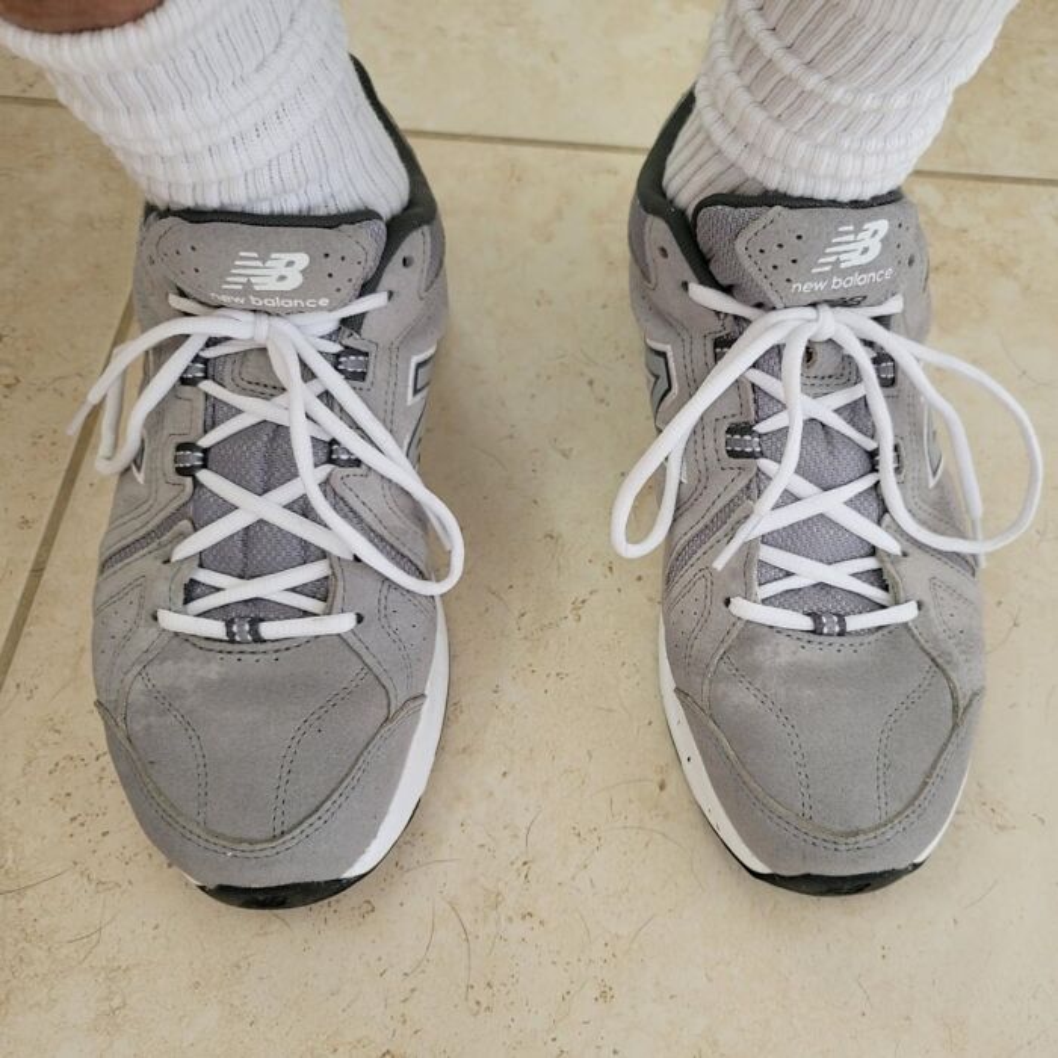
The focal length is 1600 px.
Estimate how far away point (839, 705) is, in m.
0.507
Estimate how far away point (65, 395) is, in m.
0.616
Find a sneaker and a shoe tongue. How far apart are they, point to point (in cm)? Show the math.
Sneaker: pixel (274, 543), depth ≈ 52.3 cm
Shoe tongue: pixel (798, 280), depth ≈ 49.4 cm
Offset in the image plane ≈ 18.5 cm
Depth offset = 52.3 - 49.4 = 2.9 cm
Straight-line distance = √(offset in the image plane² + depth offset²) = √(18.5² + 2.9²) = 18.7 cm
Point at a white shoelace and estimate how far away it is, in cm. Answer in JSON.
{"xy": [807, 493], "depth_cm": 52.7}
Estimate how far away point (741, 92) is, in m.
0.480
